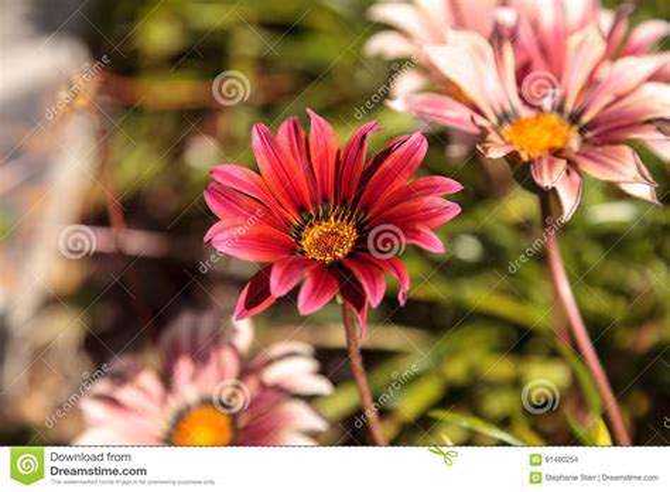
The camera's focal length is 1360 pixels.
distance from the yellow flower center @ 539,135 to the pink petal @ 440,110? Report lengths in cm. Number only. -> 2.9
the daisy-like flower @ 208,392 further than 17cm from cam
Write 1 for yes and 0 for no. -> 1
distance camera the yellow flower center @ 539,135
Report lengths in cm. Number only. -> 38.3
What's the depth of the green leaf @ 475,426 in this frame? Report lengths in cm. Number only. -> 38.7
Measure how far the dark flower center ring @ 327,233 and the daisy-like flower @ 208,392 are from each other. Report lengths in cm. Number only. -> 6.1
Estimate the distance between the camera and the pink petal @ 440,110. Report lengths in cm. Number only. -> 38.6
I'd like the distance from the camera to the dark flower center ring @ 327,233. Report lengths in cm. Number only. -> 38.2
